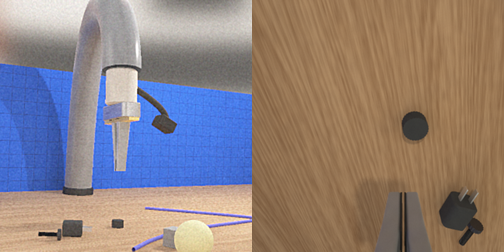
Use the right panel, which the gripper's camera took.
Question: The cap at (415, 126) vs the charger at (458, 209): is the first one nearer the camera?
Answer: Yes

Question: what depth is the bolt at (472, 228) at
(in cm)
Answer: About 25.7 cm.

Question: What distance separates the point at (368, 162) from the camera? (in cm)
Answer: About 23.5 cm from the camera.

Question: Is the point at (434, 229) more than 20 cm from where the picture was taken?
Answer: Yes

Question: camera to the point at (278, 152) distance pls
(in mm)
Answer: Depth: 232 mm.

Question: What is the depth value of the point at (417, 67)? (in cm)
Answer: About 18.8 cm.

